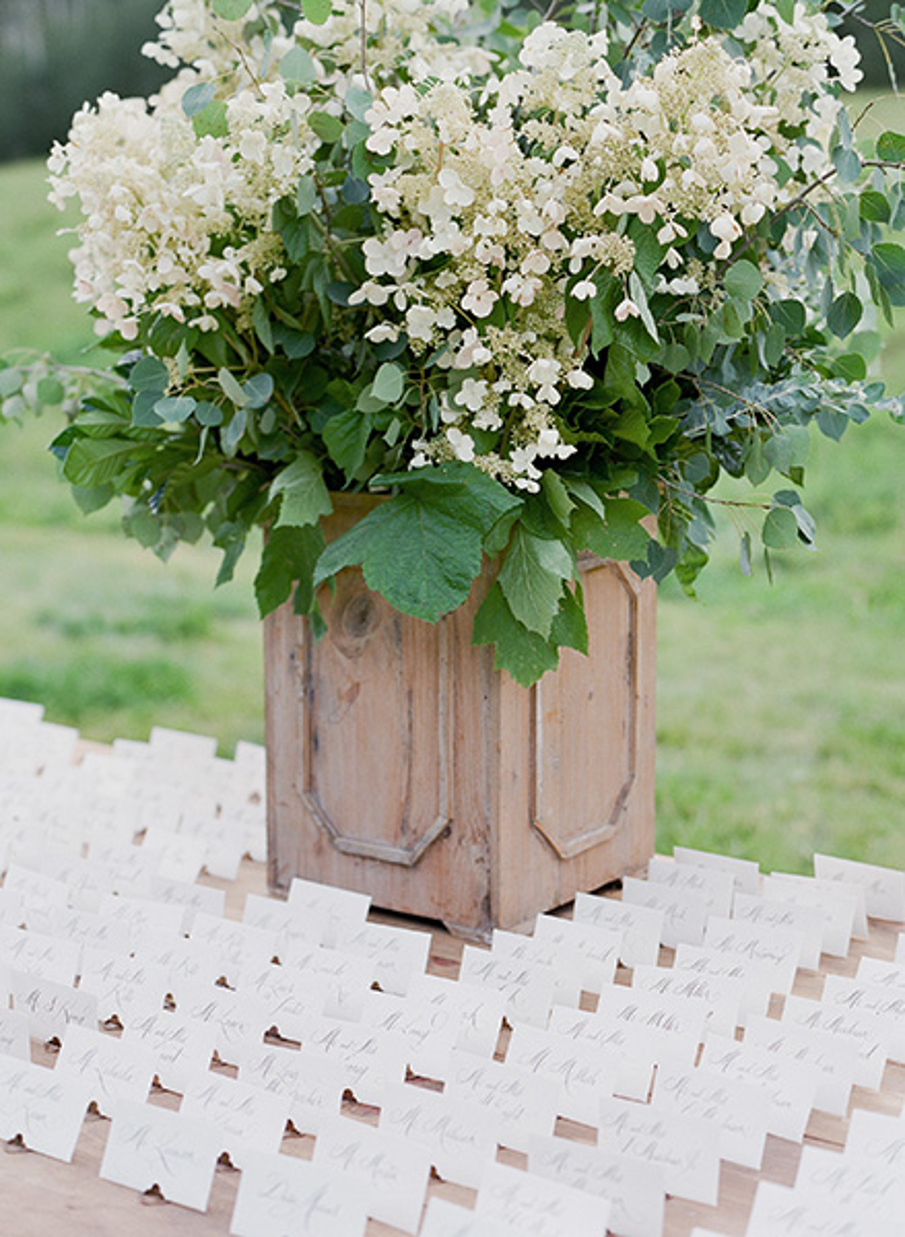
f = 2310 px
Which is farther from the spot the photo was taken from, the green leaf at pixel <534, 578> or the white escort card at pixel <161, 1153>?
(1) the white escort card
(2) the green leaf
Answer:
2
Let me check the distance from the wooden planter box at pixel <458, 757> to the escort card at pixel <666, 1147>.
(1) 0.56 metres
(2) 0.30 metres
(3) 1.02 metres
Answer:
1
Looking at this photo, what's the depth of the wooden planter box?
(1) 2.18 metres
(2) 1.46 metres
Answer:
1
